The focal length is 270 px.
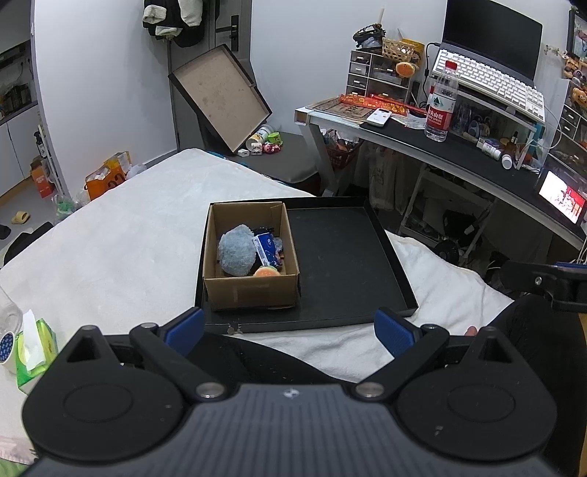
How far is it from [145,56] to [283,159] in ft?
4.250

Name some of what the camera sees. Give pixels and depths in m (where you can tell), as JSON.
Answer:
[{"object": "small cardboard box", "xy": [250, 290], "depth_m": 0.436}, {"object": "fluffy blue-grey ball", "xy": [237, 251], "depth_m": 0.486}, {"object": "water bottle", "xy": [440, 102]}, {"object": "black tray", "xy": [345, 264], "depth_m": 0.579}, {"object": "open brown box lid", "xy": [220, 95], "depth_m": 0.954}, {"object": "green tissue pack", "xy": [35, 347]}]

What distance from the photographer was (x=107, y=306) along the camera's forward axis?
0.452 meters

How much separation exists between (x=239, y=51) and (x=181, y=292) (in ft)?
4.130

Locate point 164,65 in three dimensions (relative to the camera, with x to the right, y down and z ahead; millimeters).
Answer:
(-854, -1230, 1419)

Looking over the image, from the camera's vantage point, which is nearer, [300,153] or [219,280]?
[219,280]

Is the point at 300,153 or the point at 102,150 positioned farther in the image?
the point at 102,150

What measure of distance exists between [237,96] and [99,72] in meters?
0.985

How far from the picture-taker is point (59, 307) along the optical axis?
429 mm

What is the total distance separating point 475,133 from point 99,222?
1.162 metres

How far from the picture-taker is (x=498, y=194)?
473mm

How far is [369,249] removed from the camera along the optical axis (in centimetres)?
61.3

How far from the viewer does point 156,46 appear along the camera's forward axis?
1.276 m

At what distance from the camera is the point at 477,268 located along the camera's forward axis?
33.73 inches

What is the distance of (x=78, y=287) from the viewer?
475mm

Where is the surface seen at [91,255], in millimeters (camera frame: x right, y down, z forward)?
(-497, 23, 552)

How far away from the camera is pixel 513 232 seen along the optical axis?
2.696 feet

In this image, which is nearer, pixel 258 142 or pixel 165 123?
pixel 258 142
